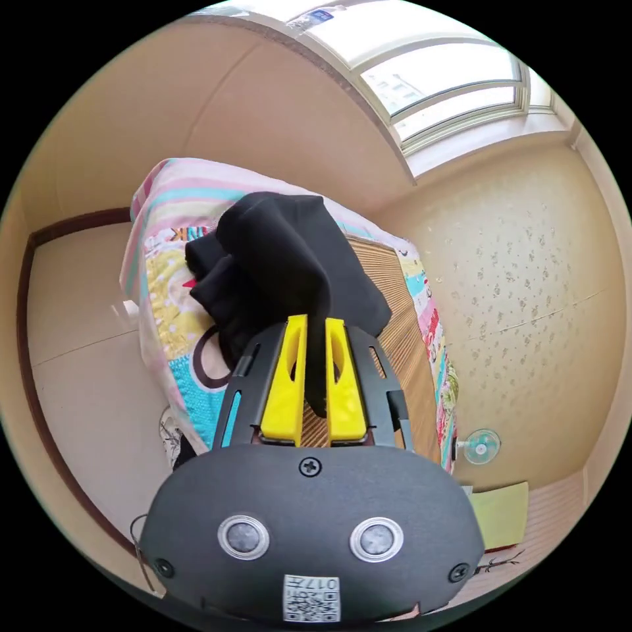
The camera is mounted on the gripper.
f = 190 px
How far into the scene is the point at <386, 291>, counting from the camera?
approximately 0.784m
